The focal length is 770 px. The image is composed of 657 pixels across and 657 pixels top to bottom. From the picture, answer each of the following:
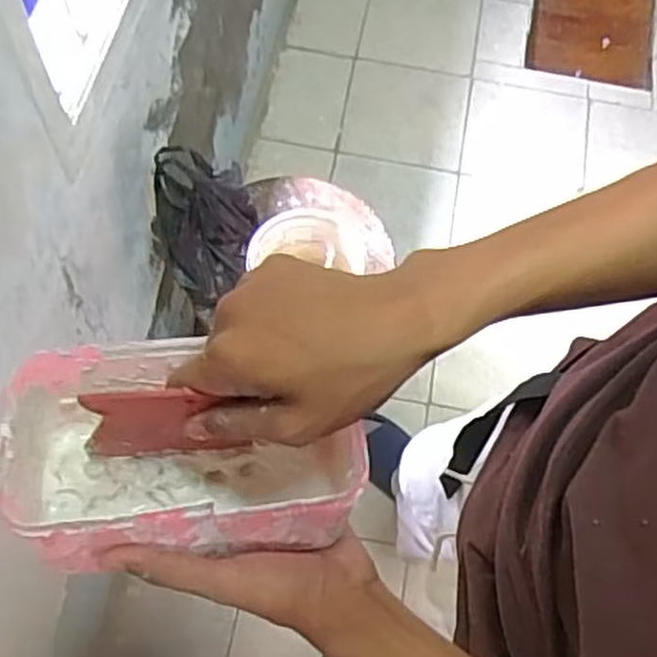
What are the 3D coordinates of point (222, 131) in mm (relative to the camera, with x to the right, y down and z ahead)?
(-222, -414, 1645)

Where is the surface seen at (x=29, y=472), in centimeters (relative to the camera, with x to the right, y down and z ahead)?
(-17.1, 8.3, 43.9)

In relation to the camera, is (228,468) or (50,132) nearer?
(228,468)

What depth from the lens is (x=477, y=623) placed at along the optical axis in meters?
0.45

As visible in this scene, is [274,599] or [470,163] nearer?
[274,599]

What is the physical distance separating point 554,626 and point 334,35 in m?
1.90

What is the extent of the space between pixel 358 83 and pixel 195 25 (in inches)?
28.22

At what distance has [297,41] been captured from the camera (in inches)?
79.45

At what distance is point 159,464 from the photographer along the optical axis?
1.485 ft

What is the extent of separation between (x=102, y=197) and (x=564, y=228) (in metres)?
0.79

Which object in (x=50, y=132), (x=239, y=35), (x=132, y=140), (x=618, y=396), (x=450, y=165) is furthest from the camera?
(x=450, y=165)

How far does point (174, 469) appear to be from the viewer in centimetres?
45.1

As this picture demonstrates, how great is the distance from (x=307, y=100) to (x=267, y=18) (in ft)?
0.79

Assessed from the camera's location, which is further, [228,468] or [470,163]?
[470,163]

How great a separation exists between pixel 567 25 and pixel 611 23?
0.12 meters

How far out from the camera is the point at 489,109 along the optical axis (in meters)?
1.96

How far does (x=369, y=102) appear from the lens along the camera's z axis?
1959 mm

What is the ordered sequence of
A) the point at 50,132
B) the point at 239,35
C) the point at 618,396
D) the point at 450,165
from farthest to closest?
the point at 450,165 > the point at 239,35 > the point at 50,132 > the point at 618,396

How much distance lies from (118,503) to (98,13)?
75.9cm

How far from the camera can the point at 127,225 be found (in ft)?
3.81

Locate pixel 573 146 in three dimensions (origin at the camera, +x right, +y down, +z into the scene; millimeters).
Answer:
(618, -456, 1935)

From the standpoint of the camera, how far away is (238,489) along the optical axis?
0.46m

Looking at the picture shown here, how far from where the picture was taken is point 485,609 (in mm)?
450
